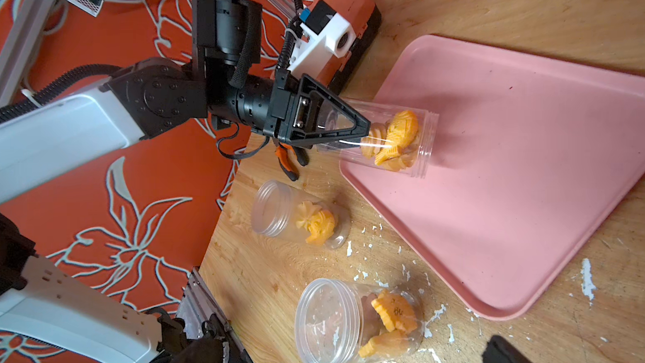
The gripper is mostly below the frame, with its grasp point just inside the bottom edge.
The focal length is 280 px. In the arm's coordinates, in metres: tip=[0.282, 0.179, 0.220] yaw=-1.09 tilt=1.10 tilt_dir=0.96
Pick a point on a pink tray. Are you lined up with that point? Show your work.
Pink tray: pixel (521, 165)
Where the gripper would land if lowered straight down: (517, 344)
Offset right in the image ≈ 0.037 m
Offset up in the image ≈ 0.143 m
Image right, in the arm's axes = (cos(yaw), sin(yaw)) = (cos(-1.09), sin(-1.09)) = (0.462, -0.887)
Image up, in the arm's axes = (-sin(yaw), cos(yaw)) = (0.887, 0.462)
Move = offset right × image right + offset up × image up = 0.037 × (0.462, -0.887) + 0.143 × (0.887, 0.462) = (0.144, 0.033) m
Goal = tip + move = (0.282, 0.179) + (0.144, 0.033) = (0.426, 0.212) m
Length of the move = √(0.144² + 0.033²) = 0.148 m
Lined up (within 0.02 m)? 0.148 ≥ 0.02, so no
